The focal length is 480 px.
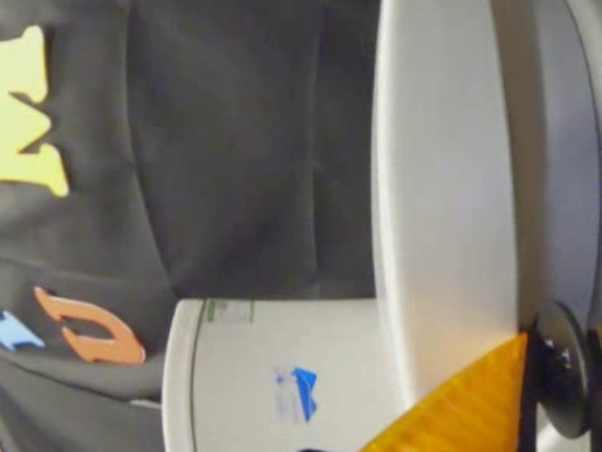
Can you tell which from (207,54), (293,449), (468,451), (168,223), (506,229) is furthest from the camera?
(168,223)

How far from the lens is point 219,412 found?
52.4 centimetres

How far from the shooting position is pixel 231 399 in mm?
539

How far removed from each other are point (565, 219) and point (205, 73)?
935 millimetres

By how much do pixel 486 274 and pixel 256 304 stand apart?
0.55 meters

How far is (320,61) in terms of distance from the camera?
0.94m

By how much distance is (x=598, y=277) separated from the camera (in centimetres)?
14.1

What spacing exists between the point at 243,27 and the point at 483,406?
946 millimetres

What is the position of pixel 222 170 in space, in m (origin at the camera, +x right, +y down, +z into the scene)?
(-0.187, -0.130, 1.083)

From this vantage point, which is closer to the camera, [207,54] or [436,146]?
[436,146]

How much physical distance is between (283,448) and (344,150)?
0.76m

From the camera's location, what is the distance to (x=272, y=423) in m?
0.51

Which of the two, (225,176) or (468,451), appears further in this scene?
(225,176)

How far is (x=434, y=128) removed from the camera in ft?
0.47

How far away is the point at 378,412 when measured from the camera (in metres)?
0.50

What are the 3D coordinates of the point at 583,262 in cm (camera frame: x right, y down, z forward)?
(9.3, 1.7, 14.1)

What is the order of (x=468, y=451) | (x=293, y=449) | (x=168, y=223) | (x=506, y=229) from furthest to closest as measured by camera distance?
1. (x=168, y=223)
2. (x=293, y=449)
3. (x=506, y=229)
4. (x=468, y=451)

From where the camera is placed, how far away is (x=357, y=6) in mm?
869

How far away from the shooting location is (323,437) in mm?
486

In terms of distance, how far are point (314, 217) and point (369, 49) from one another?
46.4 cm

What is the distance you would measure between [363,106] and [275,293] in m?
0.61

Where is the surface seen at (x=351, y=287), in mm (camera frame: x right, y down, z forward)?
(130, 188, 1308)

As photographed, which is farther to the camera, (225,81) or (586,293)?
(225,81)
